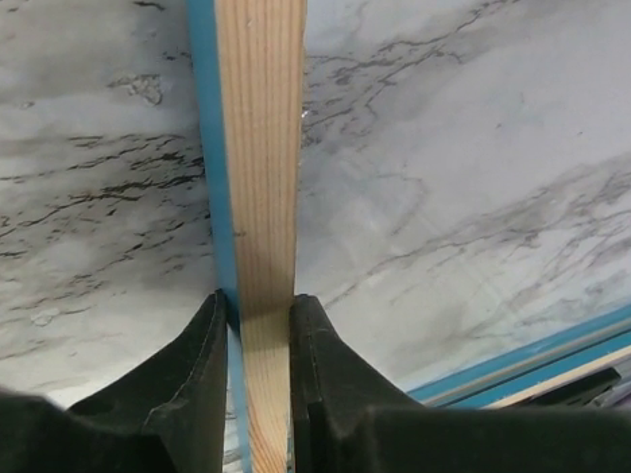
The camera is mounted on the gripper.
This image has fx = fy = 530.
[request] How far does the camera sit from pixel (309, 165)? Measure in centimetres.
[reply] around 13.0 centimetres
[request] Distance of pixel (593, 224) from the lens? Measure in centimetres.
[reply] around 22.1 centimetres
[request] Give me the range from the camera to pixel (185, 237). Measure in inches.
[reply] around 5.1 inches
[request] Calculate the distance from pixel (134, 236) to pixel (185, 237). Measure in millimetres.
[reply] around 13 millimetres
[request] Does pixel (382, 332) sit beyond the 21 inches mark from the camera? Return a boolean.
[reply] false
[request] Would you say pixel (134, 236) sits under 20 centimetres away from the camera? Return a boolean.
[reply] true
